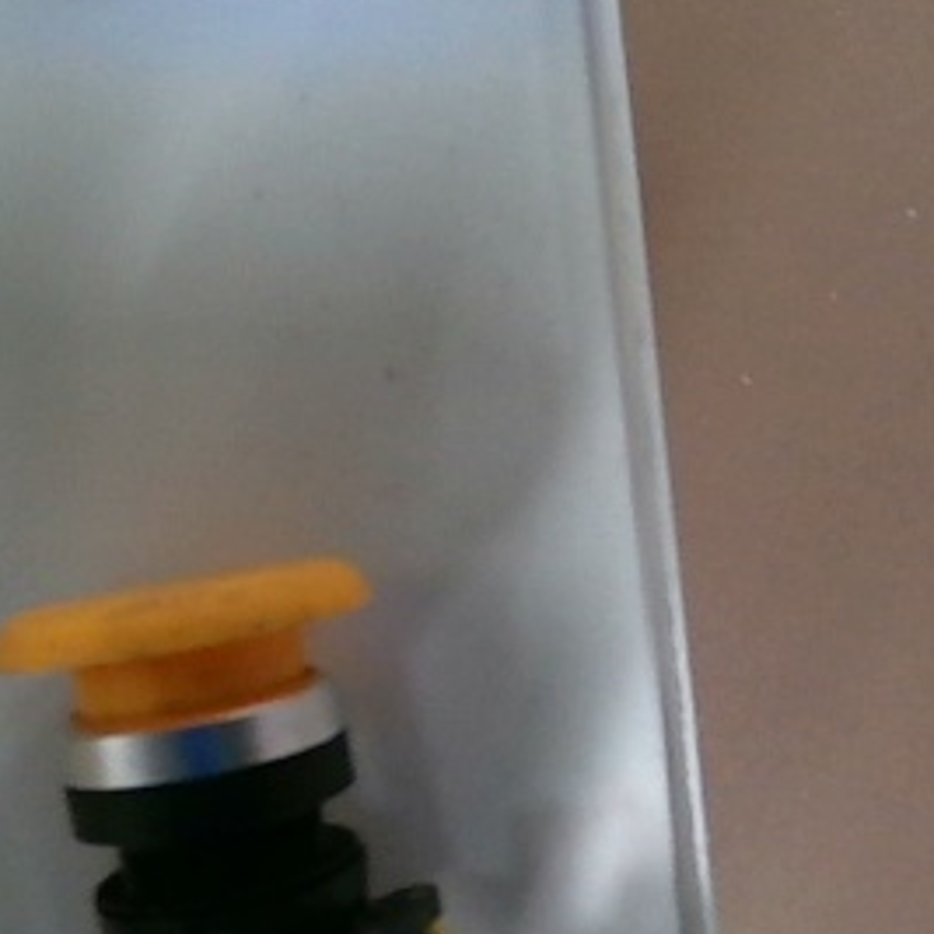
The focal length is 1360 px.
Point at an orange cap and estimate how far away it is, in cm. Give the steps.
Position in the image: (159, 655)
Endpoints: (173, 585), (196, 720)
Size in the image = sqrt((196 - 173)^2 + (720 - 585)^2) = 137 px
True size: about 1.5 cm
Distance = focal length * true size / size in the image = 1360 * 1.5 / 137 = 14.9 cm
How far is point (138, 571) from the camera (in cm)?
16.4
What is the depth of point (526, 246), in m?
0.163
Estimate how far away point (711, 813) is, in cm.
34.0
